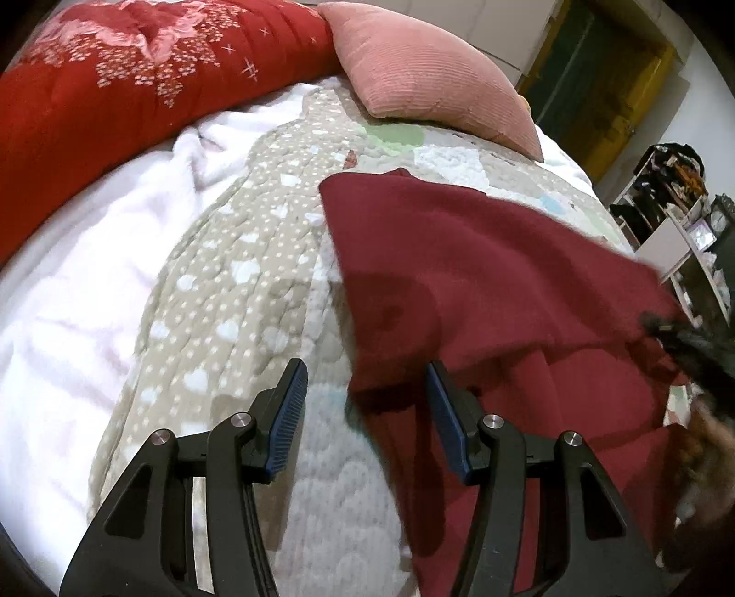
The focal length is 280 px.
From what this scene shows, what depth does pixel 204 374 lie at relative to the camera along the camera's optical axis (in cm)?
11.6

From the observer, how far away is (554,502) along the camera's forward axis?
49 millimetres

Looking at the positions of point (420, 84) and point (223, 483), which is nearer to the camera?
point (223, 483)

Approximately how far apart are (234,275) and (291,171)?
0.115 metres

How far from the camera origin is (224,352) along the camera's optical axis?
0.414 feet

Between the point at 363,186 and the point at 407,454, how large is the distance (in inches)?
6.35

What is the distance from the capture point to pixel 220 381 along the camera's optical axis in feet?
0.386

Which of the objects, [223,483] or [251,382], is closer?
[223,483]

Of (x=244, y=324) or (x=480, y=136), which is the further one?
(x=480, y=136)

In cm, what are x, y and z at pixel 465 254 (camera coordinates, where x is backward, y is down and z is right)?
(-16.6, -2.8, 6.3)

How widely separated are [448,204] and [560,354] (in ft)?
0.436

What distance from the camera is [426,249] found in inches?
6.40

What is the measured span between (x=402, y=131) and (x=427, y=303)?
0.260 metres

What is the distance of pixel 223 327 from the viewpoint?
13.3 cm

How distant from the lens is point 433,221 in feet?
0.570

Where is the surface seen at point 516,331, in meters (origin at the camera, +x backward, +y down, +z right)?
(-0.146, 0.018, 0.088)

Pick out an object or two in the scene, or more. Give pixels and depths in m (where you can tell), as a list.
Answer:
- white blanket (82, 285)
- dark red garment (483, 275): 0.162 m
- pink pillow (426, 77): 0.269 m
- patterned bedspread (239, 294): 0.146 m
- red floral quilt (115, 92)

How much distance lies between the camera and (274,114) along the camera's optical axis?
0.281 meters
